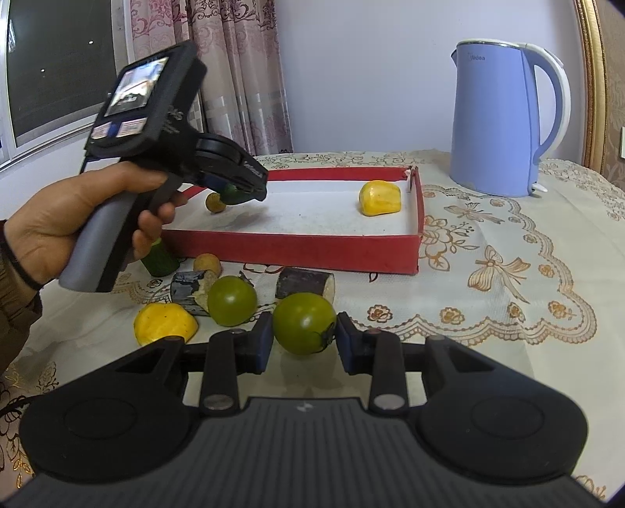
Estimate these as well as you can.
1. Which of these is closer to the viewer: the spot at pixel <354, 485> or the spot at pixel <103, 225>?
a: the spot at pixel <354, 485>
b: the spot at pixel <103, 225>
a
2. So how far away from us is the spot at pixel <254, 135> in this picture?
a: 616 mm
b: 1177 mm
b
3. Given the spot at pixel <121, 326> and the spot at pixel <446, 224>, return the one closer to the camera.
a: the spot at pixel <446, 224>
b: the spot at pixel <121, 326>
b
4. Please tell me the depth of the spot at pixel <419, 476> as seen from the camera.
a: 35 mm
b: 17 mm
a
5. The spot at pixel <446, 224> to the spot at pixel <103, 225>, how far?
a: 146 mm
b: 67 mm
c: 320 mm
c
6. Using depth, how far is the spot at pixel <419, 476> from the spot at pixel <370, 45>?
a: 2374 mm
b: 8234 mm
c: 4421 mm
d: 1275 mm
d
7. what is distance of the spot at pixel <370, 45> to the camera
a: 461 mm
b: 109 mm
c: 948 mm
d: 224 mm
c
